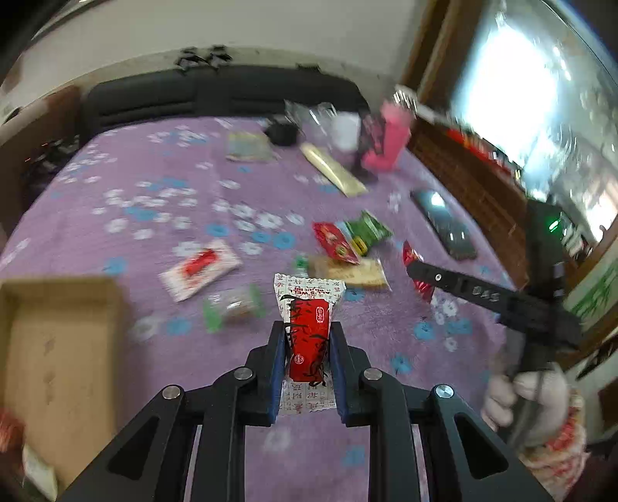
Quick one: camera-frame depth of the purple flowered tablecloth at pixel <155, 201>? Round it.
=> 26 centimeters
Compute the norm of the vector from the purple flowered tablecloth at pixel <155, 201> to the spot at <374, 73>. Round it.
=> 173 centimeters
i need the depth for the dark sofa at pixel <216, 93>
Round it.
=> 96 centimeters
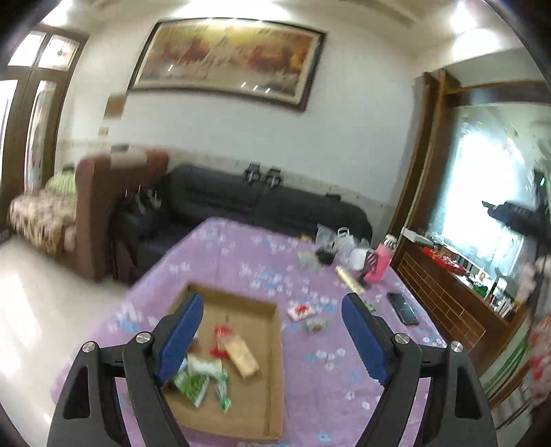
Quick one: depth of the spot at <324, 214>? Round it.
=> 172 centimeters
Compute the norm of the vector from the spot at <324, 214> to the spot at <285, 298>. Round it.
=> 130 centimeters
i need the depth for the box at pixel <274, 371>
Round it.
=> 31 centimeters
